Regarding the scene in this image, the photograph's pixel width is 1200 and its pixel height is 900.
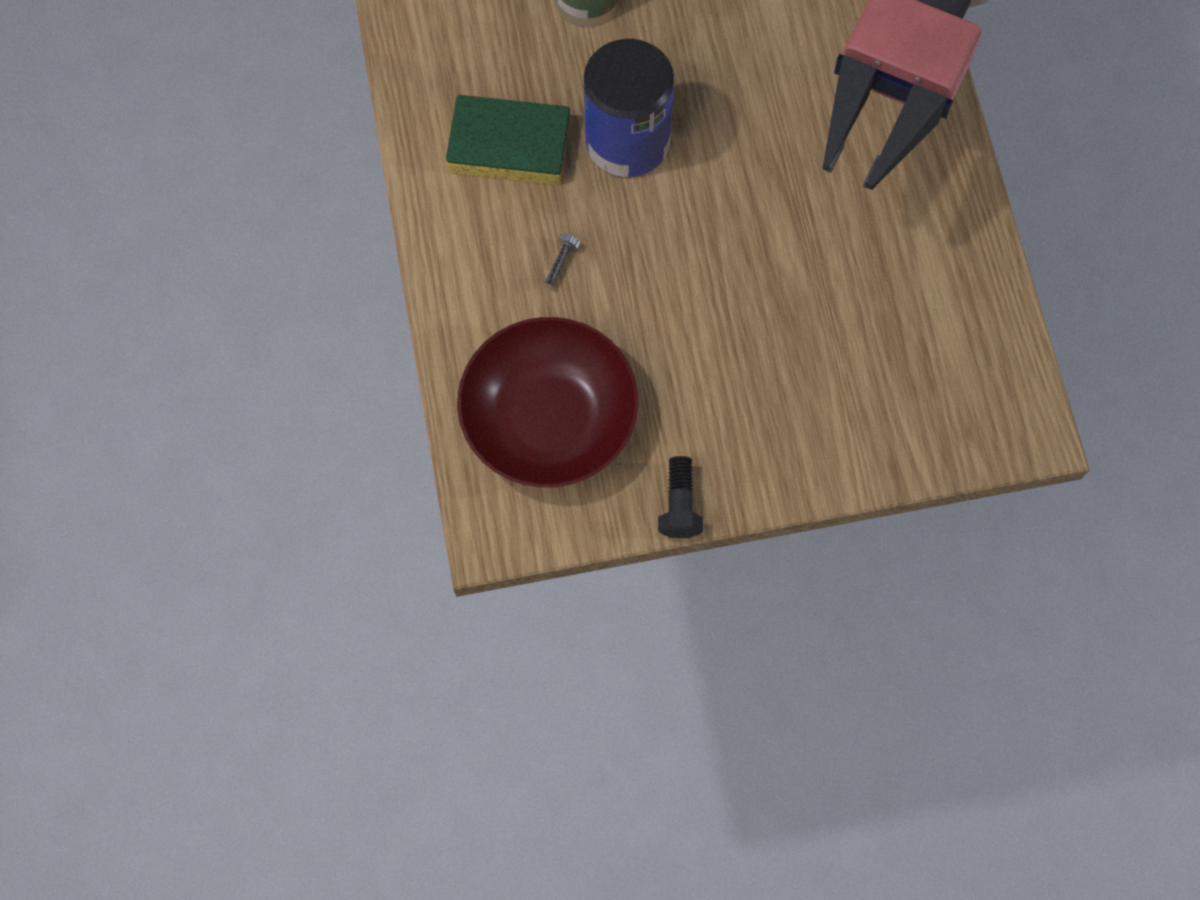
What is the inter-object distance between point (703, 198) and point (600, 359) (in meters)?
0.18

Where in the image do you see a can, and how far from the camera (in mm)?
(628, 107), 1301 mm

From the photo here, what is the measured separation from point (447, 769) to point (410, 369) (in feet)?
1.78

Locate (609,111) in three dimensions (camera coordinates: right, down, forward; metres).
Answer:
(0.008, -0.274, 1.302)

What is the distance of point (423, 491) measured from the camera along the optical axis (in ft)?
7.04

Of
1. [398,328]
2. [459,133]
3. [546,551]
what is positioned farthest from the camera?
[398,328]

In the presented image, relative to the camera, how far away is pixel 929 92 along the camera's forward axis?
4.129 ft

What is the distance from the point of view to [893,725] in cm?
204.6

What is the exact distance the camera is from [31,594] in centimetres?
210.8

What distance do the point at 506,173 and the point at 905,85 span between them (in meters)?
0.35

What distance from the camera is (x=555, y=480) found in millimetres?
1291

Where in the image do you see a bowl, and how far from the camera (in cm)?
(547,402), 133.6 cm

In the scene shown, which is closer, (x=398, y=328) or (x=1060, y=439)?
(x=1060, y=439)

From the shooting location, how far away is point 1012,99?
232.1 centimetres

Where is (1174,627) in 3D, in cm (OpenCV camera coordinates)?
(74.2, 22.9, 208.1)

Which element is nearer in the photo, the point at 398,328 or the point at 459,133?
the point at 459,133

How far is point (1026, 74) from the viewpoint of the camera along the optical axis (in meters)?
2.33

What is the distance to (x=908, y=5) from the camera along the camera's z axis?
50.27 inches

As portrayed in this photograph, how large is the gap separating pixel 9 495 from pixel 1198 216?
1.68 m
